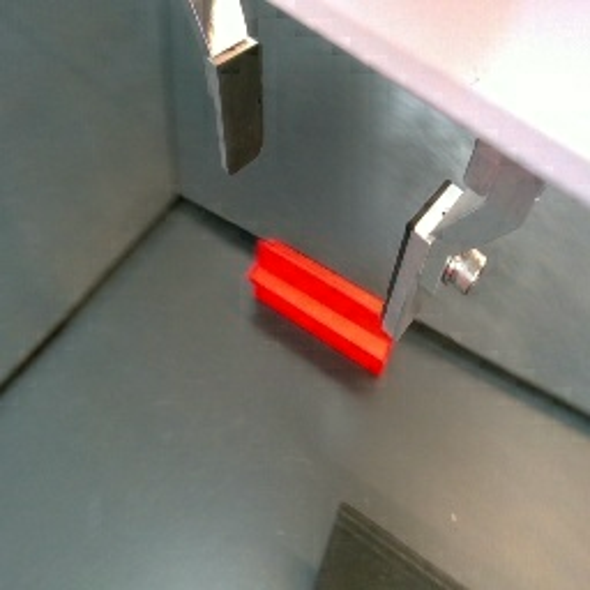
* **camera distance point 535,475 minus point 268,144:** -76 millimetres
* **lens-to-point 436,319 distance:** 245 millimetres
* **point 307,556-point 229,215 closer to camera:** point 307,556
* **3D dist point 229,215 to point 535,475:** 248 millimetres
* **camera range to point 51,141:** 248 millimetres
